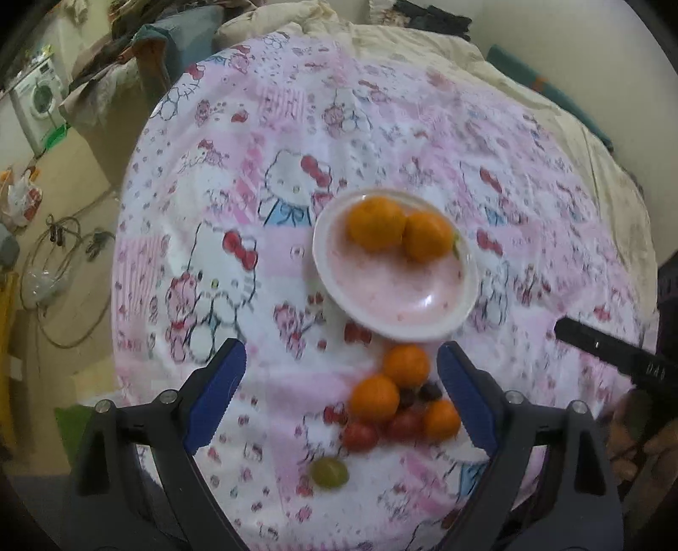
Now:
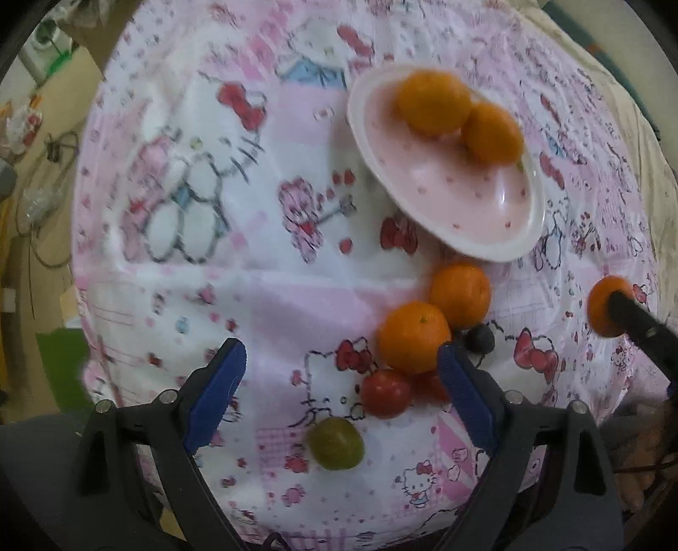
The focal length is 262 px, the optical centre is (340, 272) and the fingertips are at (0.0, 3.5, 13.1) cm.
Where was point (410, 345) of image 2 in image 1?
[369, 403]
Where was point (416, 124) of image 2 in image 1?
[365, 245]
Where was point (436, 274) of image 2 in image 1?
[386, 355]
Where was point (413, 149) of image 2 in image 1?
[365, 265]
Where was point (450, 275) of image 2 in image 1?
[394, 355]
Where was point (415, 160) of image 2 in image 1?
[367, 274]
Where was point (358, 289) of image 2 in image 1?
[334, 372]
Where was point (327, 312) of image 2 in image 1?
[315, 388]
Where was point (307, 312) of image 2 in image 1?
[302, 389]
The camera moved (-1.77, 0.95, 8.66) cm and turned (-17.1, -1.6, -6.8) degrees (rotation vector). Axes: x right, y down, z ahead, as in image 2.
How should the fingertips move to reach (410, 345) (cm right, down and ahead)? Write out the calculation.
Match in image 1: (369, 403)
Lens distortion: small
Corrected for the turn = (369, 403) rotated by (17.1, 1.6, 6.8) degrees = (363, 319)
Disparity in x = 363 − 410 = -47 px
Pixels from centre = 363 − 340 = 23 px
Depth = (focal length × move right − pixels from centre × move ahead) ÷ disparity = (262 × (-1.77) − 23 × 8.66) ÷ (-47) = (-463.74 − 199.18) ÷ (-47) = -662.92 ÷ (-47) = 14.1 cm
Right of the camera ≈ 4.0 cm
Down from the camera ≈ 4.1 cm
From the fingertips = (right, down, depth) − fingertips = (4.0, 4.1, 14.1) − (0.0, 3.5, 13.1) = (4.0, 0.6, 1.0) cm
Between the fingers? maybe
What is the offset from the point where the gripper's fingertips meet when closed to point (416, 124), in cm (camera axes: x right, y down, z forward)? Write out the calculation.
Match in image 1: (365, 245)
Lens distortion: too large to triangulate
Depth ≈ 17.5 cm
Right of the camera ≈ 6.0 cm
Down from the camera ≈ -11.6 cm
From the fingertips = (right, down, depth) − fingertips = (6.0, -11.6, 17.5) − (0.0, 3.5, 13.1) = (6.0, -15.1, 4.4) cm
Between the fingers? no
